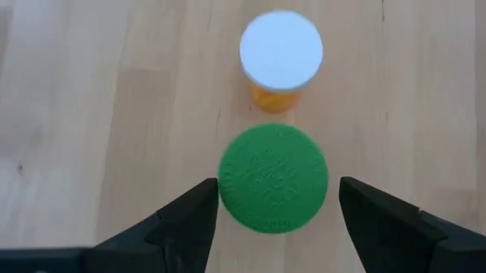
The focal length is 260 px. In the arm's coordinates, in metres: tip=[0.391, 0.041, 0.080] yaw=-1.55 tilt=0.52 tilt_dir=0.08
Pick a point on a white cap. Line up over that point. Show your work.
White cap: pixel (280, 41)
Spot straight below the gripper: (284, 189)
Error right in the image ~ 0.000 m
Error up in the image ~ 0.075 m
Image right, in the arm's axes = (cos(yaw), sin(yaw)) = (cos(-1.55), sin(-1.55)) = (0.021, -1.000)
Image up, in the arm's axes = (-sin(yaw), cos(yaw)) = (1.000, 0.021)
Move = error right * image right + error up * image up = 0.000 * (0.021, -1.000) + 0.075 * (1.000, 0.021) = (0.075, 0.002) m
New position = tip + move = (0.391, 0.041) + (0.075, 0.002) = (0.466, 0.043) m
Distance to move = sqrt(0.075**2 + 0.002**2) = 0.075 m
Lined up before the move (within 0.02 m)? 0.075 >= 0.02, so no
